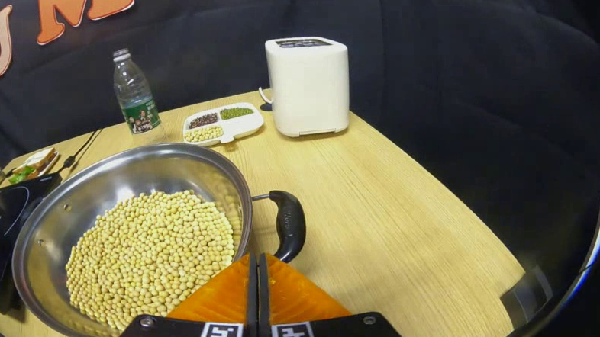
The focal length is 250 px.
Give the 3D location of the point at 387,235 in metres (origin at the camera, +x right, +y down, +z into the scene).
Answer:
(0.090, 0.076, 0.226)

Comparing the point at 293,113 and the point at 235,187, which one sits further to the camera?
the point at 293,113

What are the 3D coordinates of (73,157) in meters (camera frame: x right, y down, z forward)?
(-0.477, -0.017, 0.352)

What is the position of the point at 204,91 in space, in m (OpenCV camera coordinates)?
(-0.272, -0.258, 0.640)

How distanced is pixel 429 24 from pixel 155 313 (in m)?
0.876

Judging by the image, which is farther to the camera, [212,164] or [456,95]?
[456,95]

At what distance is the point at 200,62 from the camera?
58.3cm

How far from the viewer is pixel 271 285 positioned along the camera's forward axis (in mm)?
107

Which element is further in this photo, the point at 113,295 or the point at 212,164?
the point at 212,164

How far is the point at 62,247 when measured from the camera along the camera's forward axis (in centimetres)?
16.6

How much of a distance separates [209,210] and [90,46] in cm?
65.7

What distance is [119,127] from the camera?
19.75 inches

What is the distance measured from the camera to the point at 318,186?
0.967 ft

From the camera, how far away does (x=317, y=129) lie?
0.376 metres

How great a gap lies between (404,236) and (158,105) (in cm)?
70.3

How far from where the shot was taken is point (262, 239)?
23.4 cm

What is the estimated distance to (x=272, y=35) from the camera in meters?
0.611

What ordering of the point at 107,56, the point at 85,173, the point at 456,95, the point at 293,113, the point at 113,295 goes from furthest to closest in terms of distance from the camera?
the point at 456,95 > the point at 107,56 > the point at 293,113 > the point at 85,173 > the point at 113,295

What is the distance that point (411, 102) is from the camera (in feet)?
2.374

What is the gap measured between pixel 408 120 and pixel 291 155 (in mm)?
588

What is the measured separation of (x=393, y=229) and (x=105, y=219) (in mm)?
328

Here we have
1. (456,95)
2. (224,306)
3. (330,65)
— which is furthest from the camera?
(456,95)

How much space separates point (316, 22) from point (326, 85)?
464 millimetres
